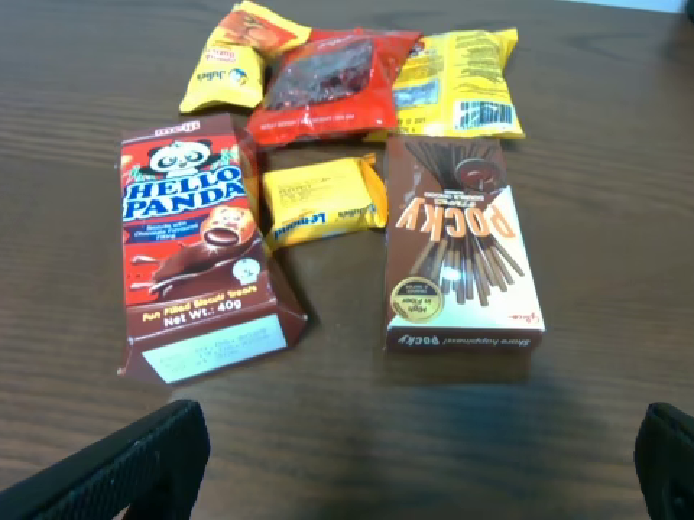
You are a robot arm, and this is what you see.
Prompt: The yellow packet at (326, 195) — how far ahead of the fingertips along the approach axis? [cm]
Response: Roughly 18.4 cm.

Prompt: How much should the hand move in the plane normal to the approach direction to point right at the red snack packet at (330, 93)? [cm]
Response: Left: 5.9 cm; up: 3.5 cm.

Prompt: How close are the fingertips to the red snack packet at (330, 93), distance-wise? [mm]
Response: Roughly 269 mm.

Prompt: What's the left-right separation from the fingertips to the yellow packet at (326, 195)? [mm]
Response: Left: 52 mm.

